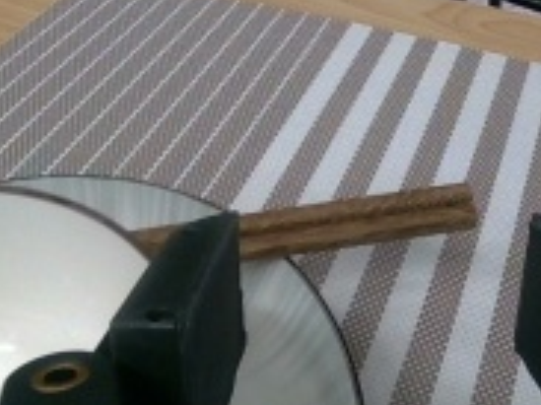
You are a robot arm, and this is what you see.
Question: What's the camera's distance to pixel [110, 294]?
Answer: about 5.5 in

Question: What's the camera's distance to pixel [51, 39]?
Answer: about 12.9 in

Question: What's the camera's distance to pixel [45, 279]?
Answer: about 6.0 in

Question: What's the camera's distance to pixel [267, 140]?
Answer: about 10.6 in

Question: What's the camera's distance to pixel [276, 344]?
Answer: about 7.2 in

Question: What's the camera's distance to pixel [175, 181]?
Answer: about 10.0 in

